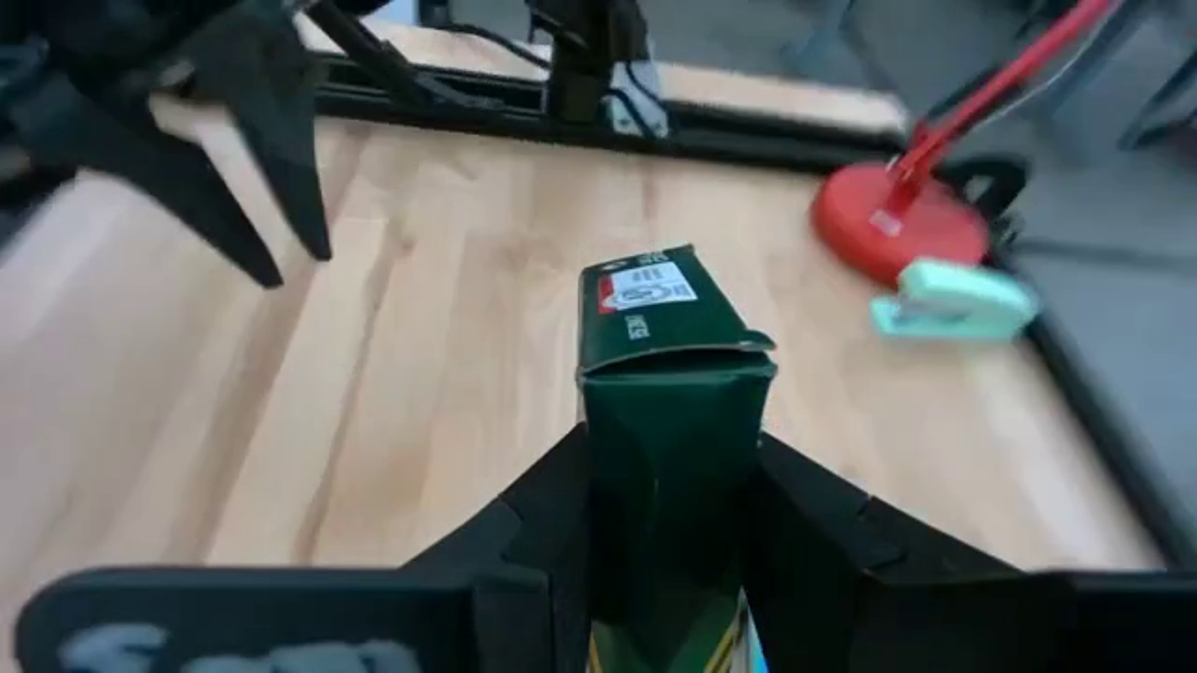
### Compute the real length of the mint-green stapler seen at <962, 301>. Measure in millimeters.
about 118 mm

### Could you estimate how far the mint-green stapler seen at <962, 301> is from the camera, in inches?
about 17.1 in

